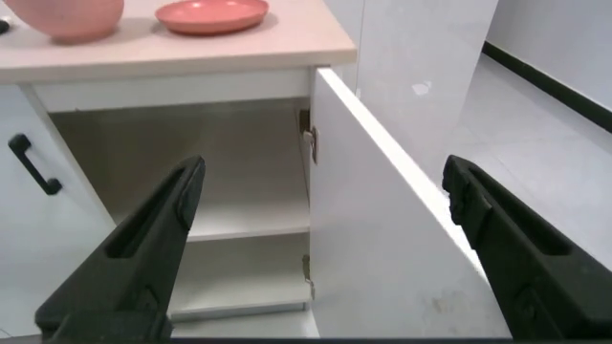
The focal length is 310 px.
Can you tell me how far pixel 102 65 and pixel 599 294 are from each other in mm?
431

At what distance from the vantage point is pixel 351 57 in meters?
0.370

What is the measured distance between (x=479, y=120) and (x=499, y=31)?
90.2 cm

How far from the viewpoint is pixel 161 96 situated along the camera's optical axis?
39.6 cm

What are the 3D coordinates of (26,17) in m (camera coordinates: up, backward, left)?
(0.187, -0.381, 0.338)

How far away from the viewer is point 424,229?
0.676 feet

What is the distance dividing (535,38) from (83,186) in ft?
7.511

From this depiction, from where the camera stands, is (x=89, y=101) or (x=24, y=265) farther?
(x=24, y=265)

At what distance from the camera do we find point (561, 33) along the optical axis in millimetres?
1637

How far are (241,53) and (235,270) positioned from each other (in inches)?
25.72

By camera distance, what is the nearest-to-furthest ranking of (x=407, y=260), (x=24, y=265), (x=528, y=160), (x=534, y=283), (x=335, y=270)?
(x=534, y=283) → (x=407, y=260) → (x=335, y=270) → (x=24, y=265) → (x=528, y=160)

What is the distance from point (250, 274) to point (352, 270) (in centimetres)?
52.5

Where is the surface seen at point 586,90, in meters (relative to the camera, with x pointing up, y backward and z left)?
(0.405, -1.560, -1.431)

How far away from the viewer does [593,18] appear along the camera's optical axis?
147.8 centimetres

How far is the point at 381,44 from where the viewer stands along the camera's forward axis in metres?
0.993

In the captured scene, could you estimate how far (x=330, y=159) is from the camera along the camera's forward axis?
15.24 inches

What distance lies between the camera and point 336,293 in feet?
1.649

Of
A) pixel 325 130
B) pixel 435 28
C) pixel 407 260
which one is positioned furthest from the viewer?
pixel 435 28

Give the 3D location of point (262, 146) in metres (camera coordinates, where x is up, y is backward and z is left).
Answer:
(0.063, -0.824, 0.108)

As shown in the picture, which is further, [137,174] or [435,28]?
[435,28]

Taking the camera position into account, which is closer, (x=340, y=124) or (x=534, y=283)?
(x=534, y=283)

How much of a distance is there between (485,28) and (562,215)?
2.475ft

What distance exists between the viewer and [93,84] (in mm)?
378
